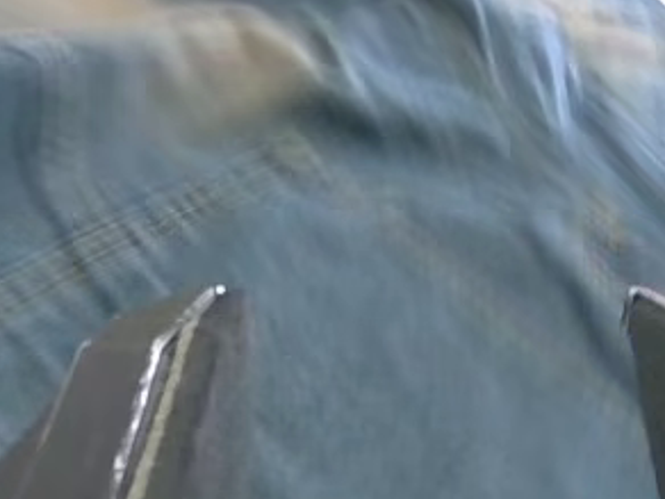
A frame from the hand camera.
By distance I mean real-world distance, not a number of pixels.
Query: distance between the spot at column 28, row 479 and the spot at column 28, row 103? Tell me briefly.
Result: 210mm or so.
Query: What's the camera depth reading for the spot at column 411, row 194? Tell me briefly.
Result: About 309mm.
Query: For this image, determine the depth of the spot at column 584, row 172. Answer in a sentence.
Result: That's 376mm.
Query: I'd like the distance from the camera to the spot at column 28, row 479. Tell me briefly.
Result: Looks like 62mm.
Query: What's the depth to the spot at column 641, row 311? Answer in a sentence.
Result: It's about 94mm away.
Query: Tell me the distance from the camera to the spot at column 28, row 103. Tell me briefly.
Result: Roughly 255mm.
